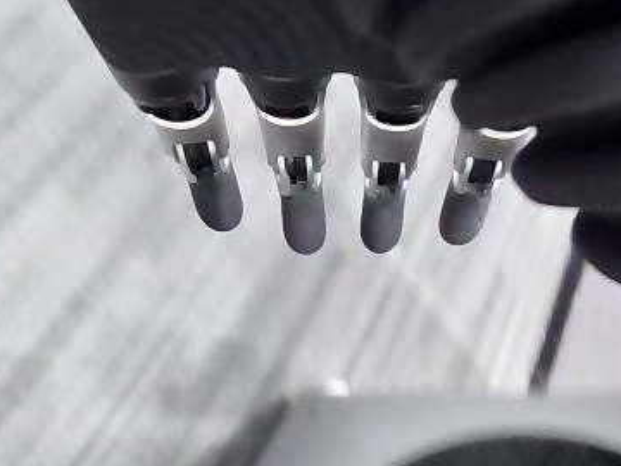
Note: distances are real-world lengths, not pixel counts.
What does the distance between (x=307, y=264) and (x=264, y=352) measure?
148mm

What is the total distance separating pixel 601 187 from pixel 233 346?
0.65 metres

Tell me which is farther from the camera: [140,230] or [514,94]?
[140,230]

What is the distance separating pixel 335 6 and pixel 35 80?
64.4 cm

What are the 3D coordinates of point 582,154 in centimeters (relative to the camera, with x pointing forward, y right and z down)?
(7.7, 4.1, -1.2)

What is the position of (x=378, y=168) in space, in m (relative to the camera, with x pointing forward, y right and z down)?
(0.140, 0.018, -0.017)

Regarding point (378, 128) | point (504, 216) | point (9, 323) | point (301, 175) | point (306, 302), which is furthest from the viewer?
point (504, 216)

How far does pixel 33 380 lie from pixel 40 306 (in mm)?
75

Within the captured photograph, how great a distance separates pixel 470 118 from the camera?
7.7 cm

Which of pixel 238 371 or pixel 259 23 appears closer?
pixel 259 23

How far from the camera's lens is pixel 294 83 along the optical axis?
112mm

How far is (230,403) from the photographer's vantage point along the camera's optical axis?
2.225 ft

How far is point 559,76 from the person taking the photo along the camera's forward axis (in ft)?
0.21

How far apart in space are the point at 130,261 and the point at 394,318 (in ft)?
1.38

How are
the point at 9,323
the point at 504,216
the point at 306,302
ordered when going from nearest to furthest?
the point at 9,323 → the point at 306,302 → the point at 504,216

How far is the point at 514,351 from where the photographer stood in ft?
3.49

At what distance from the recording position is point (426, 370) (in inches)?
35.26

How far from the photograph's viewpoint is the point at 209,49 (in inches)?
3.44

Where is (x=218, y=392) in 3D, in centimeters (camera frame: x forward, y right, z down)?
(67.2, -11.7, 20.3)

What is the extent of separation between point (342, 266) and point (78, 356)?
0.38 m

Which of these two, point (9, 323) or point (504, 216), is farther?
point (504, 216)

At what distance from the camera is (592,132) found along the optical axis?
0.259 feet

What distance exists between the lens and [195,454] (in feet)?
2.10
